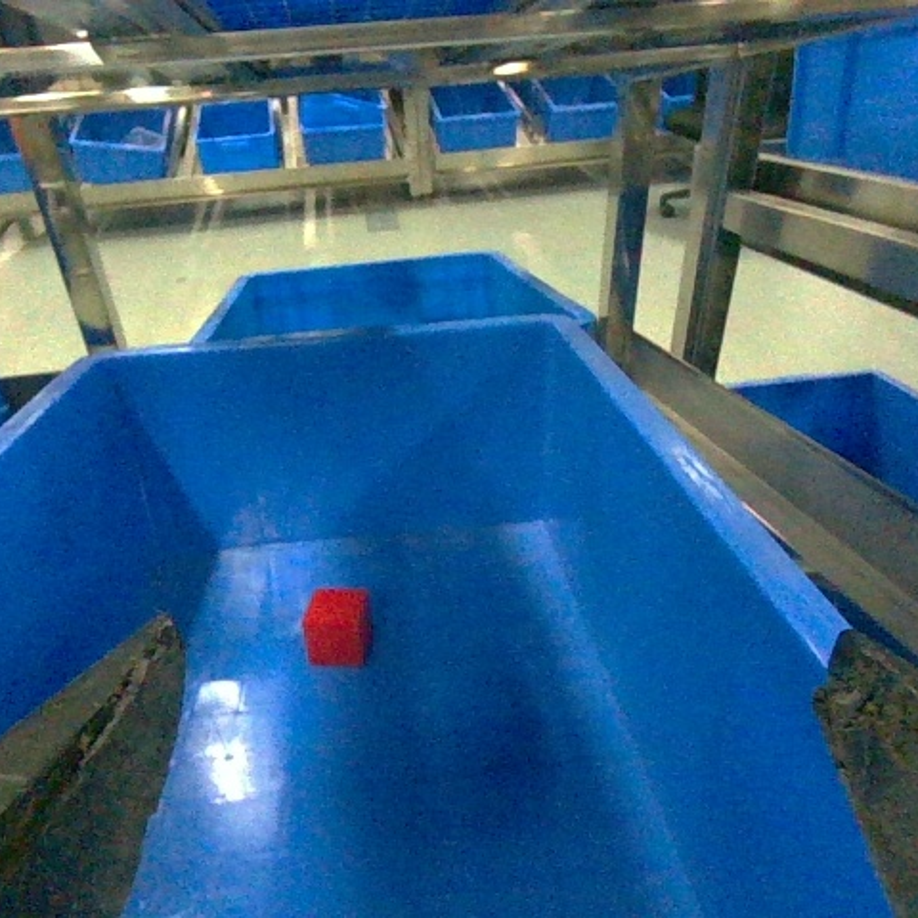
How far do the fingertips need to slide left or right to match up with the red block seen at column 337, row 628 (cm)? The side-to-side move that centers the gripper on the red block seen at column 337, row 628 is 7.4 centimetres left.
How far is the red block seen at column 337, row 628 beyond where the jaws currently end, along the gripper axis (cm)? The approach depth from the fingertips to the red block seen at column 337, row 628 is about 28.6 centimetres.
